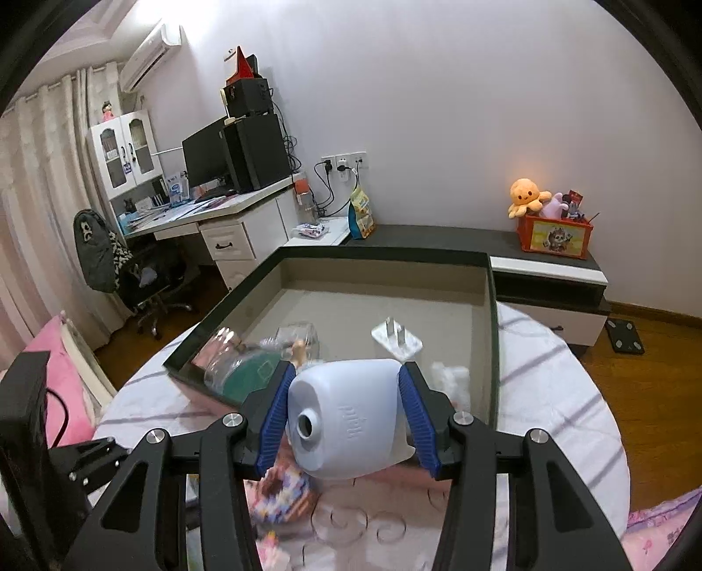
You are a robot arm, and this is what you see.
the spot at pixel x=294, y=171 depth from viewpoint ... 1.34 m
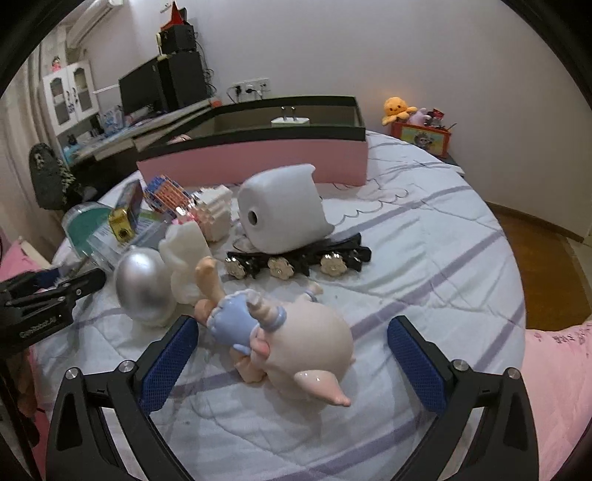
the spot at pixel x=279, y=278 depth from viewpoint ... 0.14 m
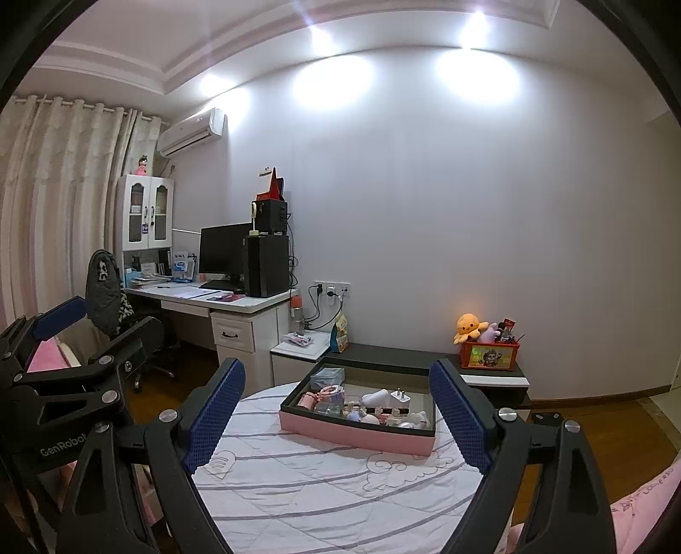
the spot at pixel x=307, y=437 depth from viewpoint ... 0.42 m
